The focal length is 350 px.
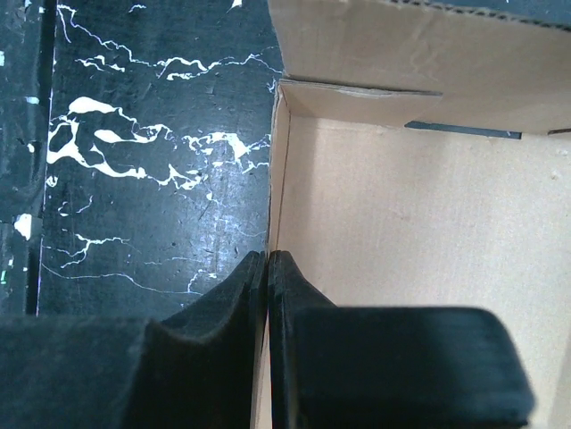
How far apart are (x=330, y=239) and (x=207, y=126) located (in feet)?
0.29

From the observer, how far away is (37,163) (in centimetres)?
19.9

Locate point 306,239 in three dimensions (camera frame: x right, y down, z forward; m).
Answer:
(0.011, 0.011, 0.187)

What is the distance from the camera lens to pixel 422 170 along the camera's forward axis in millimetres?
178

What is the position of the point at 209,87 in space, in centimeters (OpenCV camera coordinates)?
(-4.1, -6.9, 18.6)

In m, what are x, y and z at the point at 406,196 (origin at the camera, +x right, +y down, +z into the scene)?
(0.062, -0.011, 0.181)

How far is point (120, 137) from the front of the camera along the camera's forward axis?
193 mm

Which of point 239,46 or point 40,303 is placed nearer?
point 239,46

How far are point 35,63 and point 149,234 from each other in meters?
0.11

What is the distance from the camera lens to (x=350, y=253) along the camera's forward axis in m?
0.19

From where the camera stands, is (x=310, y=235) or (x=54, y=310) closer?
(x=310, y=235)

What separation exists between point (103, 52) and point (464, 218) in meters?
0.21

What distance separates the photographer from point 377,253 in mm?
186

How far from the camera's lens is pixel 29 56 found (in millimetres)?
193

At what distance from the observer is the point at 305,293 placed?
86 mm

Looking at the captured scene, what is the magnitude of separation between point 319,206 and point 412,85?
7.9 cm

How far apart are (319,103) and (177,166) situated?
88 mm

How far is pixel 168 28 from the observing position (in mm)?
184

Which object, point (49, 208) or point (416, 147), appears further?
point (49, 208)

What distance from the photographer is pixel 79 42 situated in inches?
7.42

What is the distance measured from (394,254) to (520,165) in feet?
0.25
